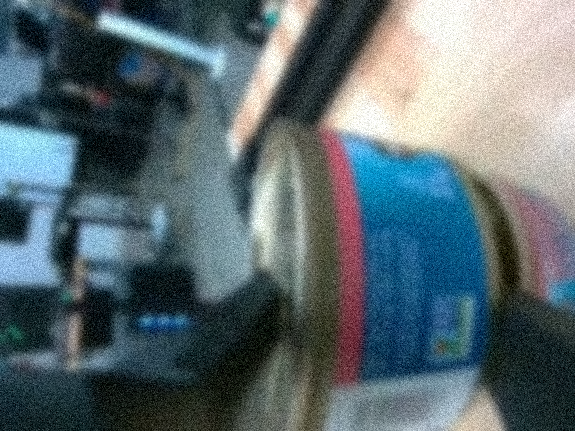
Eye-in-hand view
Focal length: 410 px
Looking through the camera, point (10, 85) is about 3.50 m away.
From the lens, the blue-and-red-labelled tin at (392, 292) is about 0.08 m away.
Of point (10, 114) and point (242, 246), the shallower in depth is point (242, 246).
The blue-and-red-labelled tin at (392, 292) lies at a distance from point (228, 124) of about 2.91 m.
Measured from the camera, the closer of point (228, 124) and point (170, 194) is point (228, 124).
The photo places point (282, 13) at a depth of 0.47 m.
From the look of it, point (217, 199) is 3.00 m from the camera.
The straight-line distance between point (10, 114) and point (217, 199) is 1.97 m.
